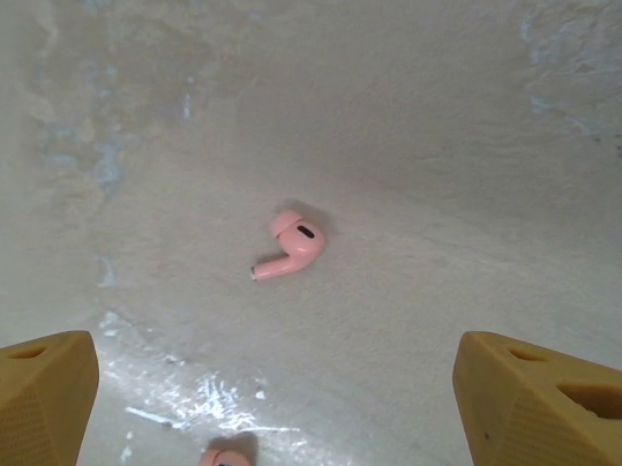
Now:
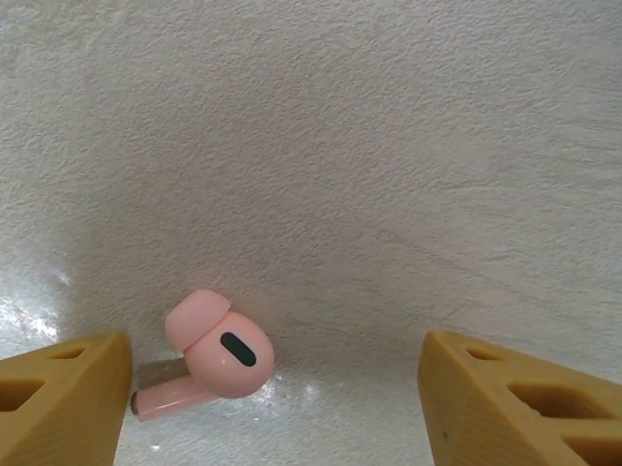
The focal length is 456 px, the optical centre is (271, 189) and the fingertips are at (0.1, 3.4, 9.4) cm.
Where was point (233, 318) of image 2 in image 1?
[303, 222]
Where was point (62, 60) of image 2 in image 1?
[228, 103]
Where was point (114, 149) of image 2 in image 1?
[248, 142]
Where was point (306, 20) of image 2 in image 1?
[339, 80]
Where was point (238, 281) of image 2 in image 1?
[307, 205]
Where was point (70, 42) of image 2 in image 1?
[232, 94]
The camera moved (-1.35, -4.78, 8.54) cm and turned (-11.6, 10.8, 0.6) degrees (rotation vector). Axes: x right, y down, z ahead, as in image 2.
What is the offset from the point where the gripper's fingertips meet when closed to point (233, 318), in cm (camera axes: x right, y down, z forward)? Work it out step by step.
Same point in image 1: (303, 222)
Lens distortion: small
Corrected for the turn = (303, 222) rotated by (11.6, -10.8, -0.6) degrees = (216, 129)
Disparity in y = 129 - 318 = -189 px
Pixels from centre = 129 - 189 = -60 px
Depth = (focal length × move down - pixels from centre × move ahead) / disparity = (456 × (-4.78) - (-60) × 8.54) / (-189) = (-2179.68 - (-512.4)) / (-189) = -1667.28 / (-189) = 8.8 cm
Right of the camera = (x - centre x) × depth / focal length = (233 - 271) × 8.8 / 456 = -0.7 cm
Down from the camera = (y - centre y) × depth / focal length = (318 - 189) × 8.8 / 456 = 2.5 cm
From the fingertips = (right, down, depth) - fingertips = (-0.7, 2.5, 8.8) - (0.1, 3.4, 9.4) = (-0.8, -0.9, -0.6) cm
Would closing now pinch that exact spot? maybe
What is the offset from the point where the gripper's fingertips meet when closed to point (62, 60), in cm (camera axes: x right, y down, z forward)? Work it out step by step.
Same point in image 1: (228, 103)
Lens distortion: small
Corrected for the turn = (228, 103) rotated by (11.6, -10.8, -0.6) degrees = (131, -3)
Disparity in x = 131 - 62 = 69 px
Pixels from centre = 131 - 271 = -140 px
Depth = (focal length × move right - pixels from centre × move ahead) / disparity = (456 × (-1.35) - (-140) × 8.54) / 69 = (-615.6 - (-1195.6)) / 69 = 580 / 69 = 8.4 cm
Right of the camera = (x - centre x) × depth / focal length = (62 - 271) × 8.4 / 456 = -3.9 cm
Down from the camera = (y - centre y) × depth / focal length = (60 - 189) × 8.4 / 456 = -2.4 cm
From the fingertips = (right, down, depth) - fingertips = (-3.9, -2.4, 8.4) - (0.1, 3.4, 9.4) = (-4.0, -5.8, -1.0) cm
Would closing now pinch that exact spot? no
